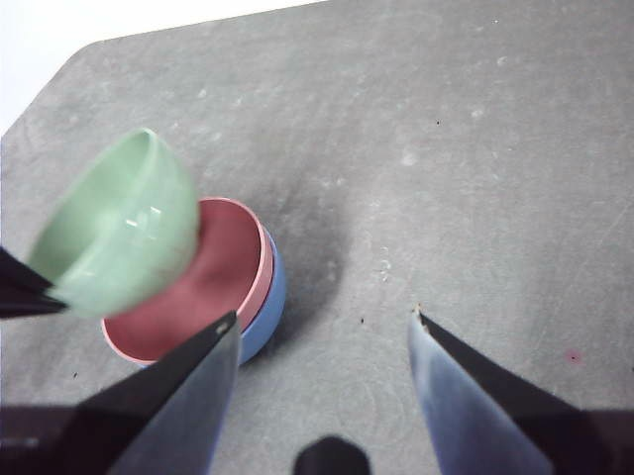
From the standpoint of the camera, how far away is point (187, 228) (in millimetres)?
319

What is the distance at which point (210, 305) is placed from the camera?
420mm

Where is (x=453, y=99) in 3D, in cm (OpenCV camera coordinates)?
(14.3, -15.3, 49.9)

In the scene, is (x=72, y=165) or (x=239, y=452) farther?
(x=72, y=165)

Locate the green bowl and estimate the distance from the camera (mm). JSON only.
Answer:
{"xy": [114, 232], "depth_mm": 271}

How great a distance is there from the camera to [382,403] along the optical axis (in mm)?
341

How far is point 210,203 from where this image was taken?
39.1 centimetres

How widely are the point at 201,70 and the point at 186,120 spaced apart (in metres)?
0.118

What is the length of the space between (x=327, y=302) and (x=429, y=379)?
0.294 m

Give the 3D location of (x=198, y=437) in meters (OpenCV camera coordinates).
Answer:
(-0.028, 0.044, 0.098)

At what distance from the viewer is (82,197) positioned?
378mm

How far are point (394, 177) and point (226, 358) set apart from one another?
14.73 inches

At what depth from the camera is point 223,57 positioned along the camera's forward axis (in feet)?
2.351

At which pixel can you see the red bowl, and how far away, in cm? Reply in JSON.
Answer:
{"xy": [187, 293], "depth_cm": 42.4}

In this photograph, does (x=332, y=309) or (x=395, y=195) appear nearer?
(x=332, y=309)

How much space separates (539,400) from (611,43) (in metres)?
0.522

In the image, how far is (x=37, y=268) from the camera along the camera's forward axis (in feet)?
1.097

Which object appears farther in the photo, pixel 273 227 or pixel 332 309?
pixel 273 227

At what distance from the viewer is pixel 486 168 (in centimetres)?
43.1
